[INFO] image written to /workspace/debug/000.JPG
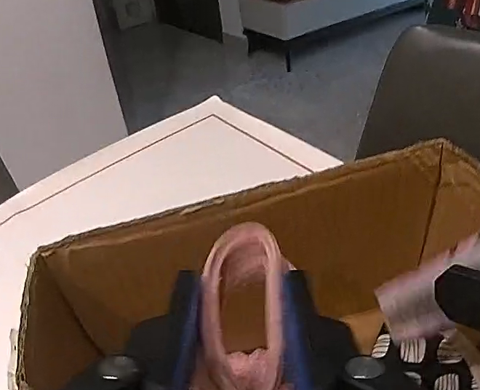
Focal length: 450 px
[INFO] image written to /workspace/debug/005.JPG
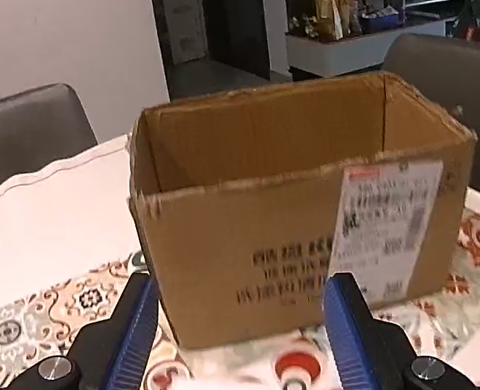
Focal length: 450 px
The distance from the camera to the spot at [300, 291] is 31.9 centimeters.
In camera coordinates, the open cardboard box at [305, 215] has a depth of 27.8 centimeters.
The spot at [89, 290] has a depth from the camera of 41.3 centimeters.
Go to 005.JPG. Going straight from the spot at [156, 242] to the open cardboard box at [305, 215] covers 9.4 centimeters.
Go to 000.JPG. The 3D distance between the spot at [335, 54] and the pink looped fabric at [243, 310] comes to 244.2 centimeters.
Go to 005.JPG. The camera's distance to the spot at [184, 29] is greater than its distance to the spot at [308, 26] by 105.5 centimeters.
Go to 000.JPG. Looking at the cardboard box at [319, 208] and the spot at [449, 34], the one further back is the spot at [449, 34].
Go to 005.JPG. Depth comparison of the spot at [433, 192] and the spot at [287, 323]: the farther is the spot at [287, 323].
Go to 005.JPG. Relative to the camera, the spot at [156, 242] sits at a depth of 27.2 centimeters.
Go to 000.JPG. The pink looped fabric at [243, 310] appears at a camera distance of 26.5 centimeters.
